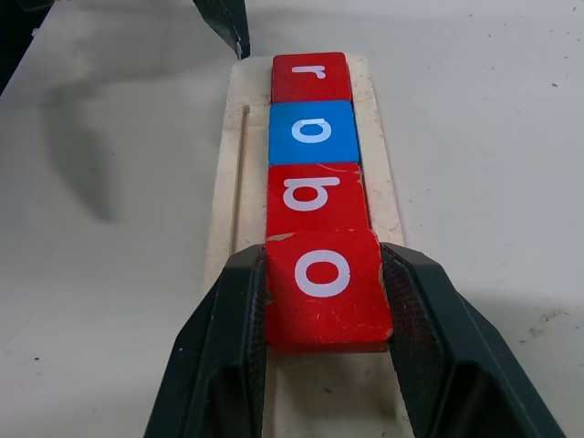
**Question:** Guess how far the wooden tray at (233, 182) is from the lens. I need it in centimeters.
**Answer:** 12.6

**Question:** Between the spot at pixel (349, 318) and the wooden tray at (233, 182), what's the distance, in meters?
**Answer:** 0.064

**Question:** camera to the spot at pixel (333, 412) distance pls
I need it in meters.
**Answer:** 0.089

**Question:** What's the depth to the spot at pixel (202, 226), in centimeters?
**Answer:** 12.3

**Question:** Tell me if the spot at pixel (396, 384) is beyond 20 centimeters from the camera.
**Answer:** No

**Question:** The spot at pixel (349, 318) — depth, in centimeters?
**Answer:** 8.4

